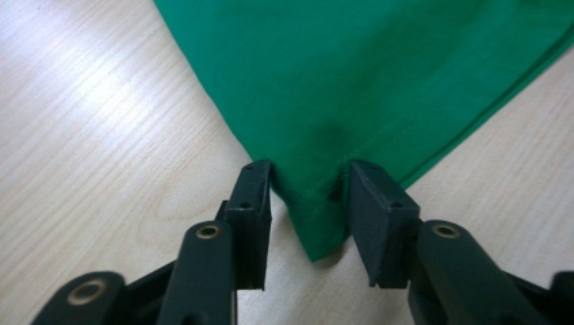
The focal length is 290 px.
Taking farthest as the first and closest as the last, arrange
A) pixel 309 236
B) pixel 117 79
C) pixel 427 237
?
pixel 117 79 > pixel 309 236 > pixel 427 237

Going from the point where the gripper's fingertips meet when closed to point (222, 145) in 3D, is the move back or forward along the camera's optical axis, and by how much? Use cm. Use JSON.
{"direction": "forward", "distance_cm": 2.8}

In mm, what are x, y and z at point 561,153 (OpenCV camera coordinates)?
(101, -3, 107)

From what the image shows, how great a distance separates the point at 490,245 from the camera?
0.329 feet

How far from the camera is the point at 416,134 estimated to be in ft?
0.336

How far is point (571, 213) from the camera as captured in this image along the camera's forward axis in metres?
0.099

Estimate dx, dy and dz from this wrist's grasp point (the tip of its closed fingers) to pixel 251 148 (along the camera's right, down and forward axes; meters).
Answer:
(-0.025, -0.014, 0.016)

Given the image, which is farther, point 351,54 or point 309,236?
point 351,54

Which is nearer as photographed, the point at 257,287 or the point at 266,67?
the point at 257,287

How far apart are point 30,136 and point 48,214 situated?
60mm

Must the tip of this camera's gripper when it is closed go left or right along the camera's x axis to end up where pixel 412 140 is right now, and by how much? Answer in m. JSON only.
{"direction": "right", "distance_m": 0.034}

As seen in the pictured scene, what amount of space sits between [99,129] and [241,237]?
137mm

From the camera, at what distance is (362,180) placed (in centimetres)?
8.4

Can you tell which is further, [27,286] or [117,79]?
[117,79]

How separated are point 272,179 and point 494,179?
83 mm

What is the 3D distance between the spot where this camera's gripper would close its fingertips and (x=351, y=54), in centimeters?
6.3

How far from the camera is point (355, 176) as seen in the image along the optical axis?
0.296ft

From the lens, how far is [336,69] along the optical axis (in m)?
0.131

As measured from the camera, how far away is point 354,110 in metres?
0.118

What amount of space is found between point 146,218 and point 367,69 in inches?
4.68

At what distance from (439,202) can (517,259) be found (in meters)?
0.029

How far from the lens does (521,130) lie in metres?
0.114

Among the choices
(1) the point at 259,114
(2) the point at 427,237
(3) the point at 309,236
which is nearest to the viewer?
(2) the point at 427,237

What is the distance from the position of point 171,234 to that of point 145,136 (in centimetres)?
5.8

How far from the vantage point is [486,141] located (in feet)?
0.376

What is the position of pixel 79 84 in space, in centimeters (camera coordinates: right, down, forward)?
(-13.1, -4.9, 18.4)

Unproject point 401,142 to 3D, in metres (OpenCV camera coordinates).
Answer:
(0.040, -0.007, 0.103)
